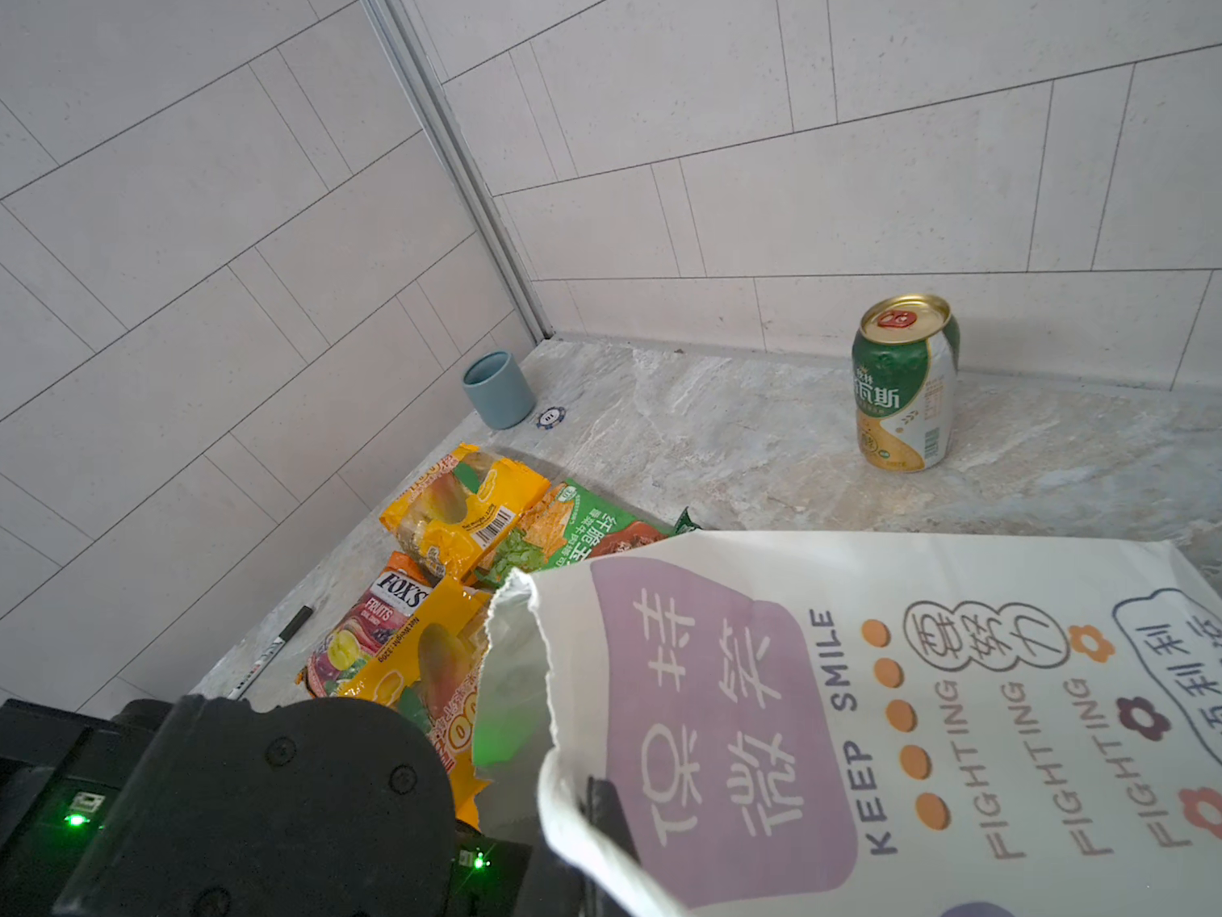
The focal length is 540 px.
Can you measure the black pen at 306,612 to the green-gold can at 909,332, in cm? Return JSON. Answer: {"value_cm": 64.4}
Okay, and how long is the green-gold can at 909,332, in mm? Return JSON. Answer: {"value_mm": 122}
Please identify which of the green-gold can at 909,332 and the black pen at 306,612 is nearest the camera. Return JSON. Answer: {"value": "green-gold can"}
